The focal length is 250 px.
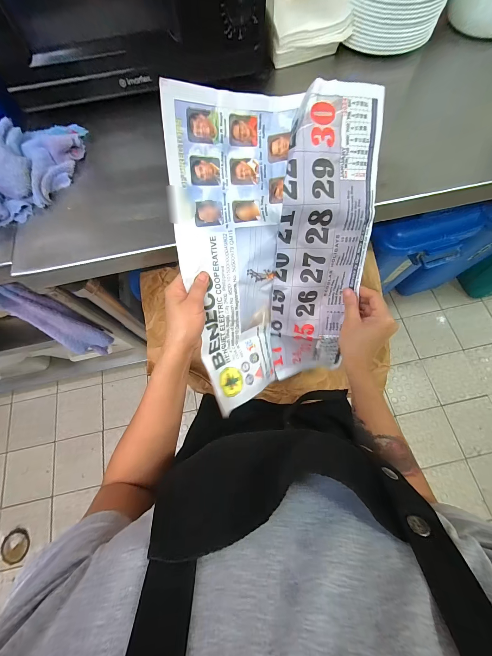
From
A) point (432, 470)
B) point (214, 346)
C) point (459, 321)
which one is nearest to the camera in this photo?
point (214, 346)

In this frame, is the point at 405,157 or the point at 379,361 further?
the point at 405,157

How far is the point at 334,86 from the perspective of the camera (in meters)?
0.289

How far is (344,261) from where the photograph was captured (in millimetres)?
372

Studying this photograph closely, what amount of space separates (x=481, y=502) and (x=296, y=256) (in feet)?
4.259

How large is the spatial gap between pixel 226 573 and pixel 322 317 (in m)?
0.335

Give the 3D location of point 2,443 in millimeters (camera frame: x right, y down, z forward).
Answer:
(-1088, 515, 1111)

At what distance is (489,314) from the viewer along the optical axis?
1220mm

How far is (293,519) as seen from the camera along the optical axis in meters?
0.193

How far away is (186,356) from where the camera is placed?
1.088 feet

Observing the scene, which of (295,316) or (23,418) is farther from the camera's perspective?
(23,418)

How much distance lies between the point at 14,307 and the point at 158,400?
369mm

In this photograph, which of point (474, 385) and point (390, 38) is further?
point (474, 385)

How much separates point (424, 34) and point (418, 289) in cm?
98.3

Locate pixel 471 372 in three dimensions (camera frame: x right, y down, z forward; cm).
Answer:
(102.2, 20.1, 112.9)

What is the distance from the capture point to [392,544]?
0.176 meters

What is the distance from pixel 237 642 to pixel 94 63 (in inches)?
28.01

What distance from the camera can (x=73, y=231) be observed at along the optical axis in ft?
1.466

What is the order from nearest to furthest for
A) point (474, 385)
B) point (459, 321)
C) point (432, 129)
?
point (432, 129) → point (474, 385) → point (459, 321)

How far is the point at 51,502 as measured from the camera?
101.4cm

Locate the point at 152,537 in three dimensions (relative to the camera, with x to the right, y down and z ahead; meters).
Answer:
(-0.065, 0.146, 0.172)

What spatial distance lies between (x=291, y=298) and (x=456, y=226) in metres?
0.671

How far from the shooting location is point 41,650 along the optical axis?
0.431 feet
